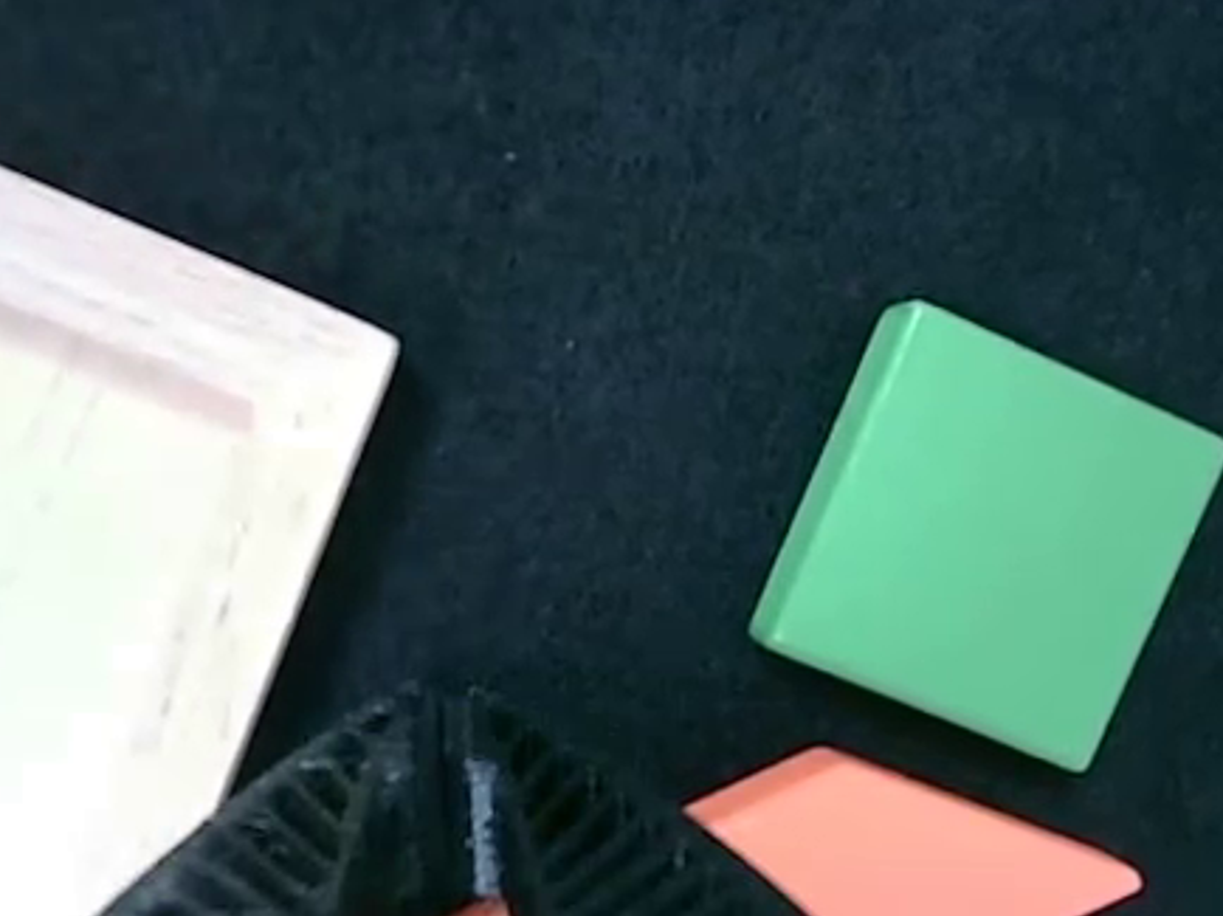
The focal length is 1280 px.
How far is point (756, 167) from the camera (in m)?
0.125
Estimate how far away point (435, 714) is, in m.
0.126
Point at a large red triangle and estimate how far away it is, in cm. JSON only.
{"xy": [922, 880], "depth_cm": 12.6}
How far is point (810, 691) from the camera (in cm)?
13.2
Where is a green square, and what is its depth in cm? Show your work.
Location: (993, 528)
Endpoints: (817, 462), (1157, 613)
Apparent size = sqrt((1157 - 817)^2 + (613 - 462)^2) = 372 px
Physical size ≈ 3.7 cm
Distance = focal length * physical size / apparent size = 1280 * 3.7 / 372 = 12.7 cm
